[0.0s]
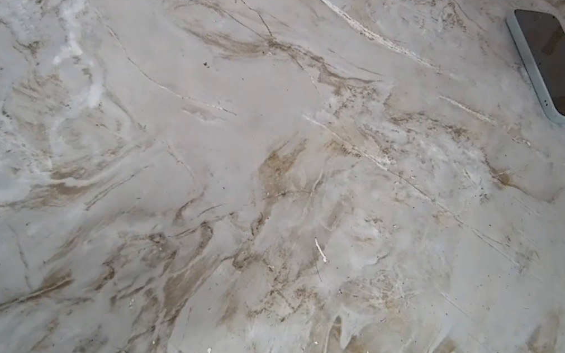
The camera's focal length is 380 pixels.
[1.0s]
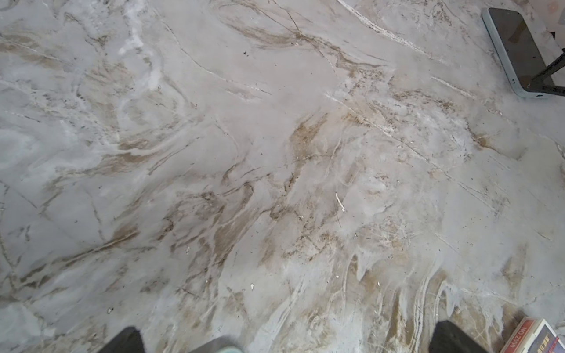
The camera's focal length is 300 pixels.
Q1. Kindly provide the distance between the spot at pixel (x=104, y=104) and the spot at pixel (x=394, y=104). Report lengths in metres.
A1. 0.306

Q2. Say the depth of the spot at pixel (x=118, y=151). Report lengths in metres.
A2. 0.255

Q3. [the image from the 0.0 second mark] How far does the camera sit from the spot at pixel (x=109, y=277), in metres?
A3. 0.234

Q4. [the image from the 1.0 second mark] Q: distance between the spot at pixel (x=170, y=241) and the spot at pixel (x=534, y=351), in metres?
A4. 0.333

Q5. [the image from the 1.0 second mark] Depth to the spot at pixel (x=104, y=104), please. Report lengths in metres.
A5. 0.266

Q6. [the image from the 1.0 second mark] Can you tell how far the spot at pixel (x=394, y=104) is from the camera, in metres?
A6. 0.351

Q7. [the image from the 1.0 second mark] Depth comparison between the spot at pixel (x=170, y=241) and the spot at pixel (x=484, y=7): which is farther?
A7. spot at pixel (x=484, y=7)

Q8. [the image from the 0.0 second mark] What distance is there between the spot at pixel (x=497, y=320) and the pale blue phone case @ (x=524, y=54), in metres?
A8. 0.313

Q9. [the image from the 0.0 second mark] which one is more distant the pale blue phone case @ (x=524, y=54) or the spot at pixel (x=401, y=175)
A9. pale blue phone case @ (x=524, y=54)

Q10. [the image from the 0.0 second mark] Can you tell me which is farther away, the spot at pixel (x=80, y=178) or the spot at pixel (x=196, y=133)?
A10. spot at pixel (x=196, y=133)

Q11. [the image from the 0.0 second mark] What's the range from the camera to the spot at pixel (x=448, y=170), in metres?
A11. 0.378

